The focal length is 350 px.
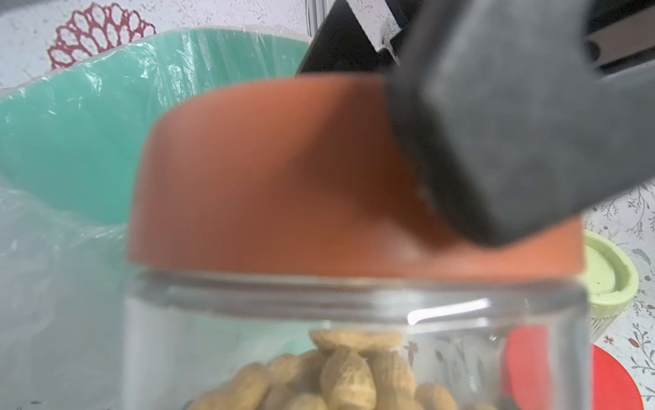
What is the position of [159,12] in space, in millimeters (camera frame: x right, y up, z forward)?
(-234, 253, 534)

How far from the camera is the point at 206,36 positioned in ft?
1.079

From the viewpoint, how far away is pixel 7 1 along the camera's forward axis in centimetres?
39.5

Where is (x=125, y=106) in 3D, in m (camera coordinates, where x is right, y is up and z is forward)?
(-0.159, 0.072, 0.300)

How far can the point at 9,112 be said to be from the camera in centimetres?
24.4

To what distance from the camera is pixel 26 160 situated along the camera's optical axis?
0.803ft

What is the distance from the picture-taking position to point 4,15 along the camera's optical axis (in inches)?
15.59

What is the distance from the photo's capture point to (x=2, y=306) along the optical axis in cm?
15.4

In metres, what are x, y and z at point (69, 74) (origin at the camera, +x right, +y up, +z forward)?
(-0.184, 0.087, 0.276)

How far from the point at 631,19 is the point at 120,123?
320mm

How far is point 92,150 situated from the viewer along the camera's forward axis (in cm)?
27.7

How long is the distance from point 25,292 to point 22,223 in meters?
0.027

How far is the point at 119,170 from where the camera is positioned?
287 millimetres

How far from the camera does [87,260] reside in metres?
0.142

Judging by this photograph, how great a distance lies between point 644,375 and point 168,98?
20.25 inches

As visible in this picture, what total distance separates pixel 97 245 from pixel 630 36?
0.183m
